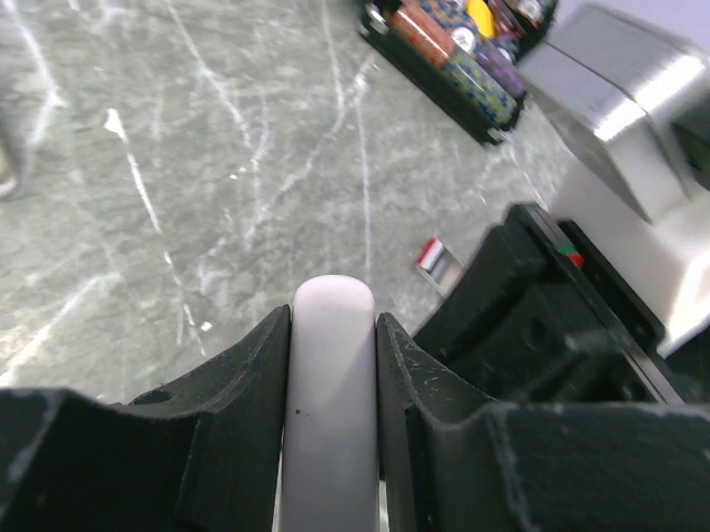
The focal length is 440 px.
Measured from the camera, the surface at (185, 64) is 35 centimetres away.
The surface at (587, 146) is at a depth of 10 centimetres.
The depth of the surface at (506, 133) is 48 centimetres.
Of the surface at (616, 24) and the surface at (468, 207), the one in front from the camera's view is the surface at (616, 24).
The estimated depth of the surface at (688, 80) from the camera is 8 centimetres.
The surface at (636, 350) has a depth from the camera of 11 centimetres.
